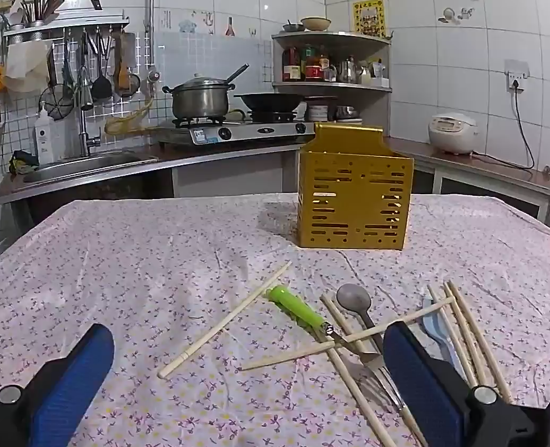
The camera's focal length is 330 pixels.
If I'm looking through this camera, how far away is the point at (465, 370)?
The point at (465, 370) sits about 23cm away.

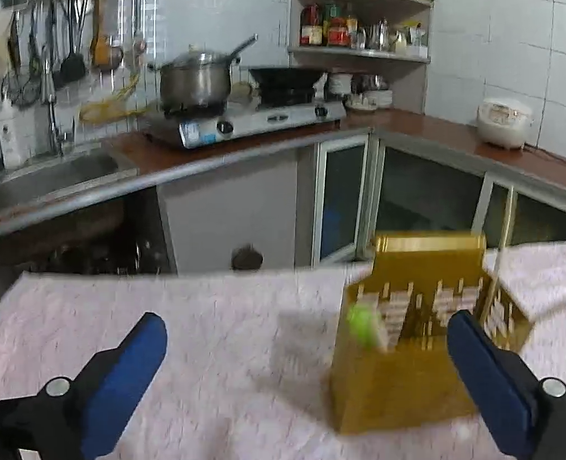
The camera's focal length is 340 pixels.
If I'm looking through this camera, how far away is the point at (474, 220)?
The point at (474, 220) sits about 114cm away.

